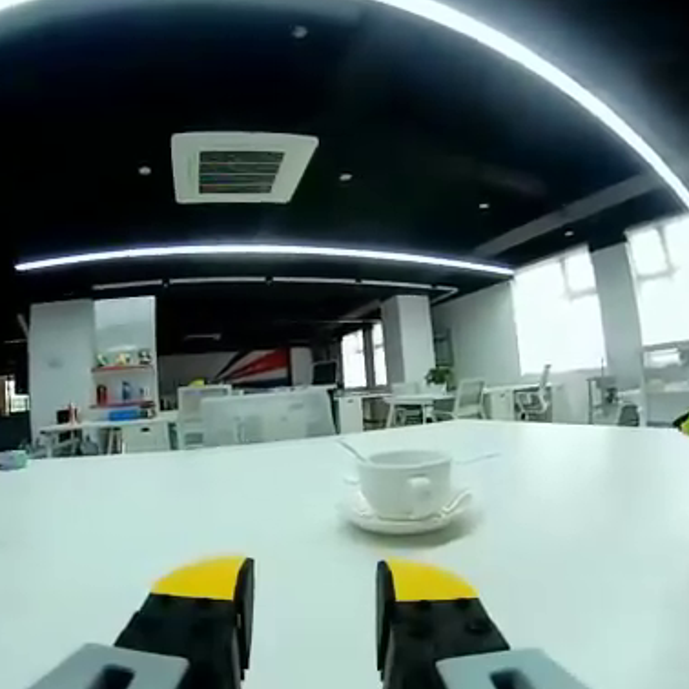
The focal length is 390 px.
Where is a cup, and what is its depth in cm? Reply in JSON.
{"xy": [403, 480], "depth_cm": 34.2}
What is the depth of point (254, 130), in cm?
211.1
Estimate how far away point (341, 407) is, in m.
5.934
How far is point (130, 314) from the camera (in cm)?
394.8
